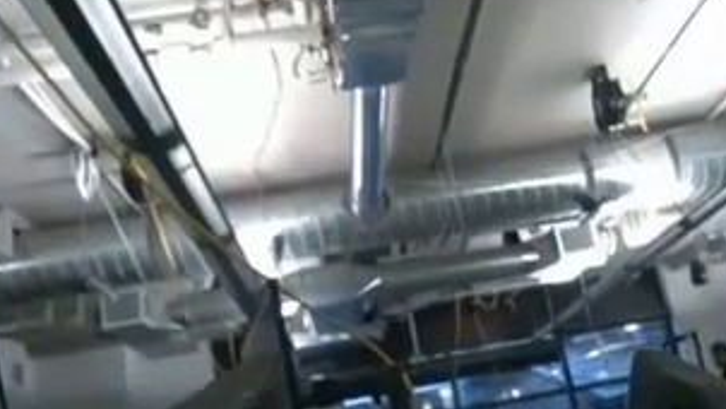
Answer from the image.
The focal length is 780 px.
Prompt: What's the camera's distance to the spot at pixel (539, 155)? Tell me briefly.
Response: Measured from the camera, the spot at pixel (539, 155) is 436.7 cm away.

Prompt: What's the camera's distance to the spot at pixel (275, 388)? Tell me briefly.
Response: Measured from the camera, the spot at pixel (275, 388) is 9.2 cm away.

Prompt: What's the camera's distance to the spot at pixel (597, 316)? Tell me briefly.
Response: Measured from the camera, the spot at pixel (597, 316) is 530.7 cm away.

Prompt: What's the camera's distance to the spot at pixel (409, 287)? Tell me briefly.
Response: Measured from the camera, the spot at pixel (409, 287) is 500.1 cm away.

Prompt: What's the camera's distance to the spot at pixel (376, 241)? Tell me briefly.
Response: Measured from the camera, the spot at pixel (376, 241) is 453.3 cm away.

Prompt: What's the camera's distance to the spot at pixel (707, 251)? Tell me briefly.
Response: Measured from the camera, the spot at pixel (707, 251) is 528.4 cm away.

